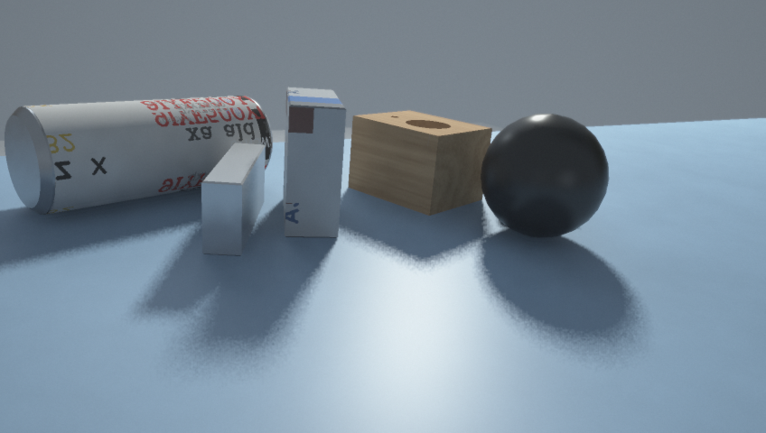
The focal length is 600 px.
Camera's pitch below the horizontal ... 19°
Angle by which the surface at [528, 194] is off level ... 87°
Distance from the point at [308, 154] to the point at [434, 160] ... 3.3 inches
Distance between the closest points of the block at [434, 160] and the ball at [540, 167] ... 0.8 inches
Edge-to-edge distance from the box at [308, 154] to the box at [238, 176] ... 0.4 inches
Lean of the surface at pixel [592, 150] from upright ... 40°
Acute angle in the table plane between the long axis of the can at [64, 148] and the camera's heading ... 40°
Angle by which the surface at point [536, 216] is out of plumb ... 26°
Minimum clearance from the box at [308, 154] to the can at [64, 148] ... 0.8 inches
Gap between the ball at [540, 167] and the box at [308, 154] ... 3.0 inches
